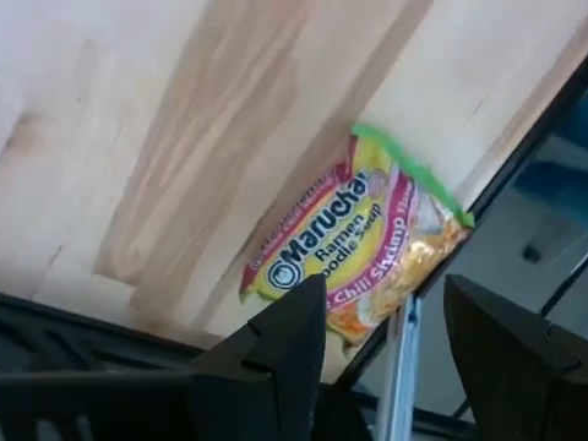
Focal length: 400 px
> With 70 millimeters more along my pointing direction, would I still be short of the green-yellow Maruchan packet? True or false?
True.
